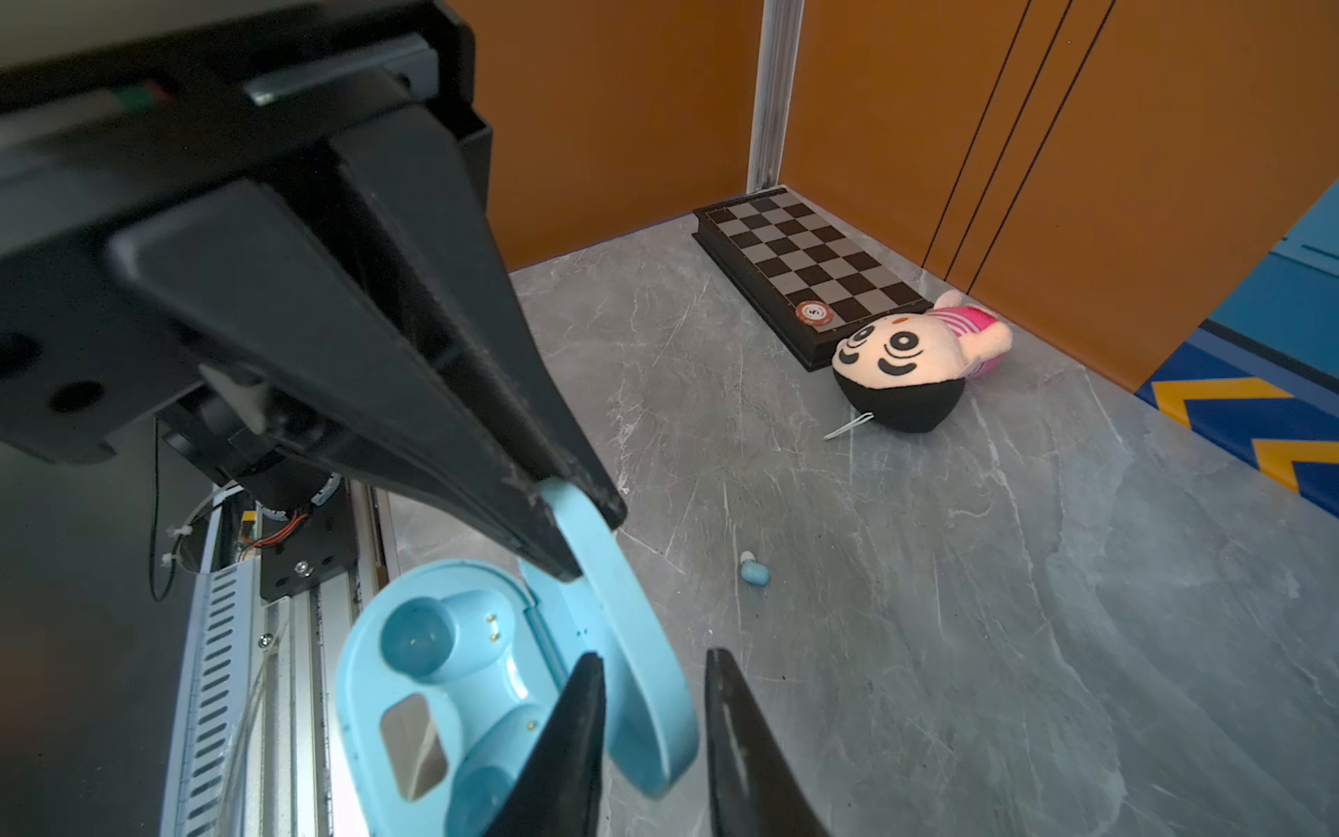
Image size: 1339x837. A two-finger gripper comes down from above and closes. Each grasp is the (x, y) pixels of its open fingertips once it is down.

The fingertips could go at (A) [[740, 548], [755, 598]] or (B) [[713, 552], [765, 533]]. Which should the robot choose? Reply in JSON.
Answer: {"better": "A", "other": "misses"}

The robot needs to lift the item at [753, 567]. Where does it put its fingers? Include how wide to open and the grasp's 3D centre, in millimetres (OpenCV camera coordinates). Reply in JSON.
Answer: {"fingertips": [[711, 577], [793, 568]], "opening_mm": 66, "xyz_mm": [78, 126, 375]}

